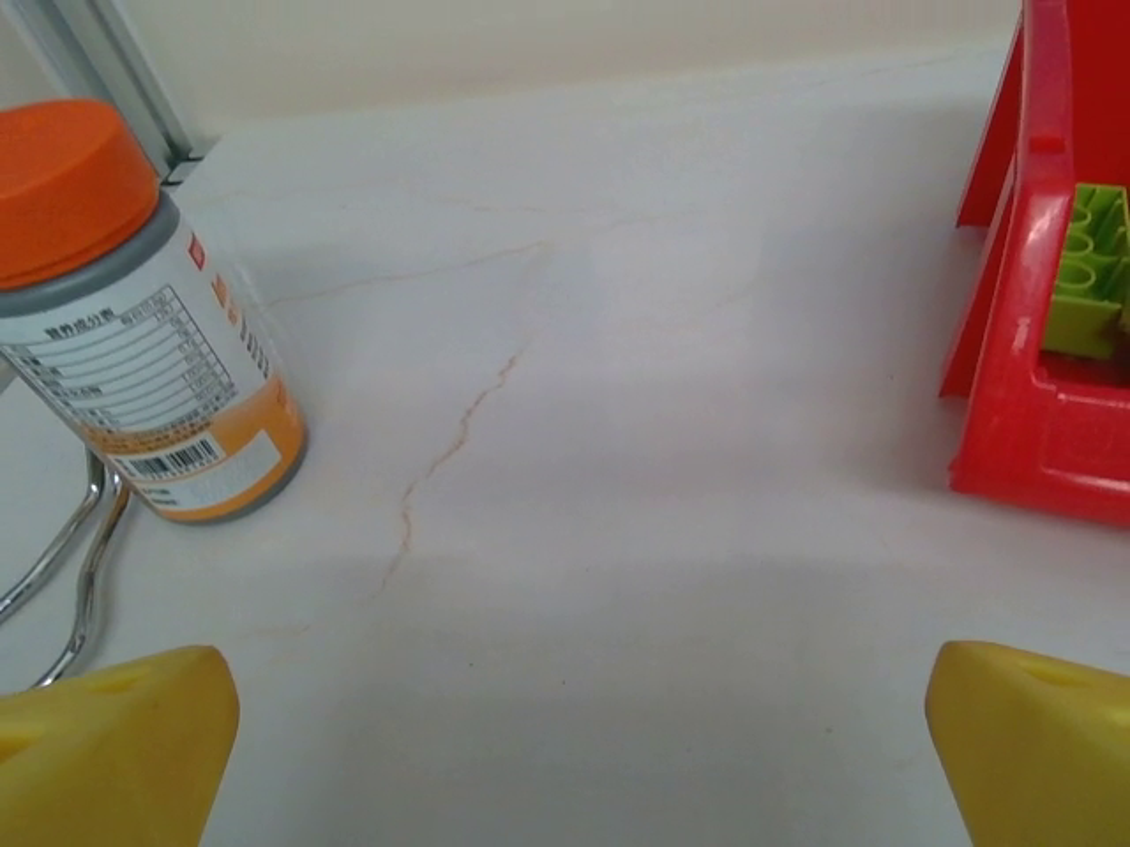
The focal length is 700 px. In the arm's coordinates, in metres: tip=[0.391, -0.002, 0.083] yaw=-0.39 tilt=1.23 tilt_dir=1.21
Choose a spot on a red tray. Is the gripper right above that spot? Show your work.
Red tray: pixel (1033, 426)
Spot straight below the gripper: (612, 825)
Error right in the picture ≈ 0.097 m
Error up in the picture ≈ 0.063 m
Picture right, in the arm's axes = (cos(yaw), sin(yaw)) = (cos(-0.39), sin(-0.39)) = (0.925, -0.380)
Picture up, in the arm's axes = (-sin(yaw), cos(yaw)) = (0.380, 0.925)
Move = error right × picture right + error up × picture up = 0.097 × (0.925, -0.380) + 0.063 × (0.380, 0.925) = (0.114, 0.021) m
New position = tip + move = (0.391, -0.002) + (0.114, 0.021) = (0.505, 0.019) m
Distance to move = √(0.114² + 0.021²) = 0.116 m
Lined up (within 0.02 m)? 0.116 ≥ 0.02, so no
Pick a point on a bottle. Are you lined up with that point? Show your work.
Bottle: pixel (143, 337)
Spot straight below the gripper: (612, 825)
Error right in the picture ≈ -0.105 m
Error up in the picture ≈ 0.092 m
Picture right, in the arm's axes = (cos(yaw), sin(yaw)) = (cos(-0.39), sin(-0.39)) = (0.925, -0.380)
Picture up, in the arm's axes = (-sin(yaw), cos(yaw)) = (0.380, 0.925)
Move = error right × picture right + error up × picture up = -0.105 × (0.925, -0.380) + 0.092 × (0.380, 0.925) = (-0.062, 0.125) m
New position = tip + move = (0.391, -0.002) + (-0.062, 0.125) = (0.329, 0.123) m
Distance to move = √((-0.062)² + 0.125²) = 0.140 m
Lined up (within 0.02 m)? 0.140 ≥ 0.02, so no
